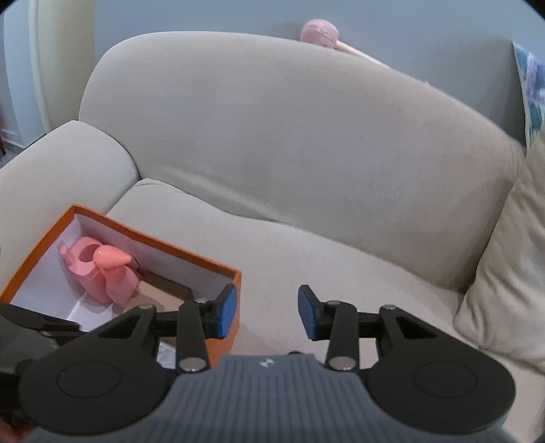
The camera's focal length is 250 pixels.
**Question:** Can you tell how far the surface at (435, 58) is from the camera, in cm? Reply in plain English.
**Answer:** The surface at (435, 58) has a depth from the camera of 35.8 cm.

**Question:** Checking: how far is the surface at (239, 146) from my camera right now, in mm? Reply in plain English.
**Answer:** The camera sees the surface at (239, 146) at a depth of 421 mm.

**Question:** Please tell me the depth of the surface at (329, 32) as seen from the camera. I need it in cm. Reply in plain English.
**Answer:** The surface at (329, 32) sits 40.4 cm from the camera.

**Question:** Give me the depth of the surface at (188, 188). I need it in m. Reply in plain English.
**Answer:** From where the picture was taken, the surface at (188, 188) is about 0.488 m away.

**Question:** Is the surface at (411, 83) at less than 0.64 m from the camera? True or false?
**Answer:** true

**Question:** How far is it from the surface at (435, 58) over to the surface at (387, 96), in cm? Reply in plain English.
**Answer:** A straight line from the surface at (435, 58) to the surface at (387, 96) would be 21.3 cm long.

